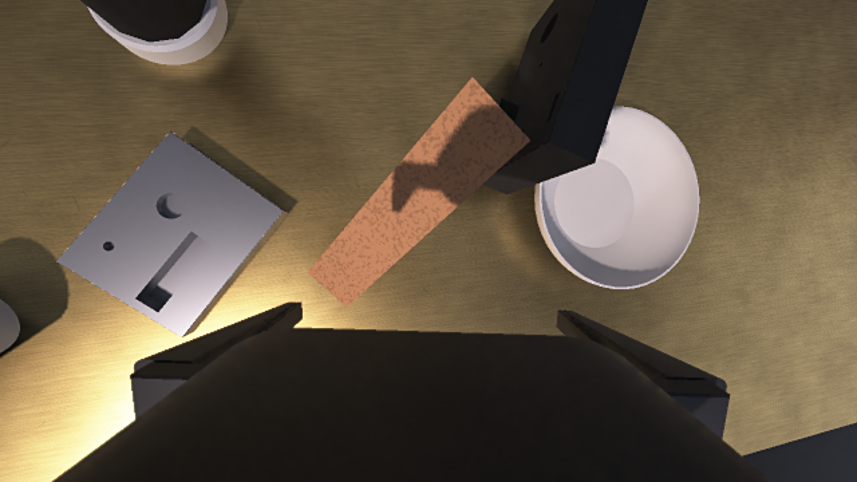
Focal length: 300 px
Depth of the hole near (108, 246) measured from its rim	5 millimeters
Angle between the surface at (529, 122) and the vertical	0 degrees
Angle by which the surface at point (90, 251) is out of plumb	90 degrees
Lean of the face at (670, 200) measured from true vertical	45 degrees
